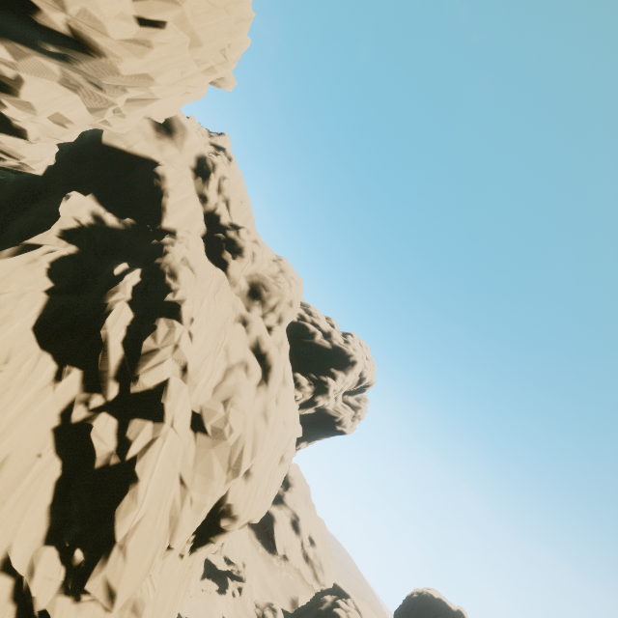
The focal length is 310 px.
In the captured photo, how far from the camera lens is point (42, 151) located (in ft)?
63.3

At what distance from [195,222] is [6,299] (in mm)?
16745

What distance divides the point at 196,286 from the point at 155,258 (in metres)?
3.38

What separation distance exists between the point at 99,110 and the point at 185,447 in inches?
754

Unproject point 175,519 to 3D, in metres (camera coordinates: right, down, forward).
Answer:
(-6.63, 10.41, 15.31)

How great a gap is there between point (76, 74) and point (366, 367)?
160ft

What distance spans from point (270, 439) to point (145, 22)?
23.5 meters

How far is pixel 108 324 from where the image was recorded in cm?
1636

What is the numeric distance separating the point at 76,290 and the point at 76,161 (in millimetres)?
12987

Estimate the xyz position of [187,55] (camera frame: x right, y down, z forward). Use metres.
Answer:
(-5.35, -11.20, 13.65)

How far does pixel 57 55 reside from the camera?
39.4ft

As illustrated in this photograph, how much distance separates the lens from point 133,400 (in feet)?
54.5

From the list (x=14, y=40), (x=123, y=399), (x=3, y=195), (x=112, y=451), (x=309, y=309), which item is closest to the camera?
(x=14, y=40)

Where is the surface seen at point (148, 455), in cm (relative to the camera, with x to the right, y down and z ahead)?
(-808, 735, 1552)

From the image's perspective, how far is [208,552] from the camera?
2248 centimetres

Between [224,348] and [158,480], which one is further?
[224,348]

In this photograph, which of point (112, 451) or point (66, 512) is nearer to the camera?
point (66, 512)

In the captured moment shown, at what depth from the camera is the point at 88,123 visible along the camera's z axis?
17.4m

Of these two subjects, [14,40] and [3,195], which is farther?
[3,195]

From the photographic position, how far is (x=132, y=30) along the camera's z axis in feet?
37.1

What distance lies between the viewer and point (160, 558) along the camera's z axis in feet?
47.6

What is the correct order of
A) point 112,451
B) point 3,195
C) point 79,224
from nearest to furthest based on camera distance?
point 112,451 → point 79,224 → point 3,195

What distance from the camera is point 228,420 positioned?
1991 cm
